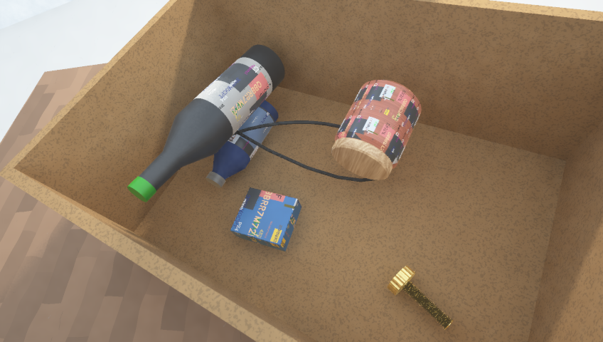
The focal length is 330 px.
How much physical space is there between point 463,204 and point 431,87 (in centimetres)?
17.5

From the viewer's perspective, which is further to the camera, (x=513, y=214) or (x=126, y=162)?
(x=126, y=162)

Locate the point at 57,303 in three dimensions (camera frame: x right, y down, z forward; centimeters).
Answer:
(-39.2, 21.2, 52.4)

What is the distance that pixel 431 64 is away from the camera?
44.2 cm

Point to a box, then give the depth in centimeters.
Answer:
[267, 219], 48.5 centimeters

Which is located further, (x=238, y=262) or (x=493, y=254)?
(x=238, y=262)

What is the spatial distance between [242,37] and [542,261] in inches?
22.35

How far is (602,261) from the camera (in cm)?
28.2

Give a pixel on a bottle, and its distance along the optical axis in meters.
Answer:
[241,146], 0.538 meters

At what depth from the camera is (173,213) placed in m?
0.561

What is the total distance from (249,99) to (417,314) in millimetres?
374

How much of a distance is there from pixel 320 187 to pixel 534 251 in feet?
0.981

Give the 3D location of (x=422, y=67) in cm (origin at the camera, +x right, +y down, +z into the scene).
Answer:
(16.8, -14.3, 45.2)

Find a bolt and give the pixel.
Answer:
(405, 285)

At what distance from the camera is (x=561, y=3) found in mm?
1483

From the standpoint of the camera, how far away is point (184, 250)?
20.53 inches

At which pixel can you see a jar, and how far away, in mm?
(376,129), 391 mm

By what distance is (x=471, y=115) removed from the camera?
48.2cm

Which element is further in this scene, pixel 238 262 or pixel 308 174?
pixel 308 174

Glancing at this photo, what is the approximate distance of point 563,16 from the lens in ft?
1.055

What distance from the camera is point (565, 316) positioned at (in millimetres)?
310
